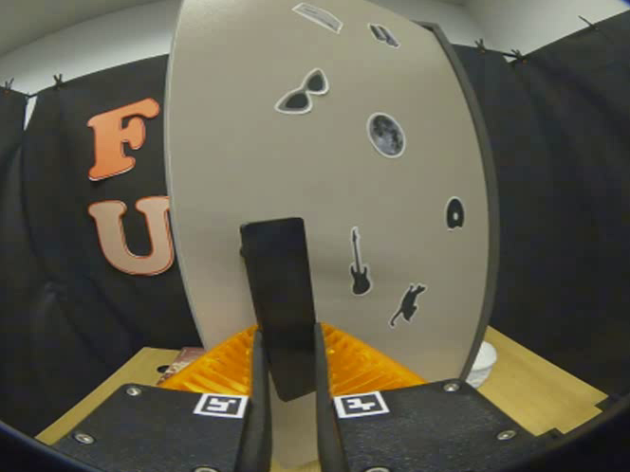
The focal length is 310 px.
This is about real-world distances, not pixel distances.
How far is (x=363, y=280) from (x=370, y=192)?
0.169ft

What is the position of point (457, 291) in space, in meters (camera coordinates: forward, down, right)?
(0.200, 0.047, 0.104)

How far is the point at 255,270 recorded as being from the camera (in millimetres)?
120

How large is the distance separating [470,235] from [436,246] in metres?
0.04

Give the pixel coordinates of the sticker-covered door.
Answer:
[335,185]

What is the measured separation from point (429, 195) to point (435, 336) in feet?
0.37

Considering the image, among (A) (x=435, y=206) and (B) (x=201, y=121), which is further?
(A) (x=435, y=206)

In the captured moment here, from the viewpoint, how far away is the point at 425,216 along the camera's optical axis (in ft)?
0.58

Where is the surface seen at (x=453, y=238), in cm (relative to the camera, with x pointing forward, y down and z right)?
(19.2, 0.3, 9.5)

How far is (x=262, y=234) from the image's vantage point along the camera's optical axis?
0.12 metres

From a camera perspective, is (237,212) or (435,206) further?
(435,206)

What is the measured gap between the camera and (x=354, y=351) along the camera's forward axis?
10.3cm

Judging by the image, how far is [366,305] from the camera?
158mm

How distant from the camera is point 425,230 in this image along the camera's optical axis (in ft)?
0.58

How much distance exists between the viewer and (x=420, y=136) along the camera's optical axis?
175mm

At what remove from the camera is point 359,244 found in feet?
0.50

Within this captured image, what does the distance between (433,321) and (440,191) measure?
99 mm

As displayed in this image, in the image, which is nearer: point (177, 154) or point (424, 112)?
point (177, 154)
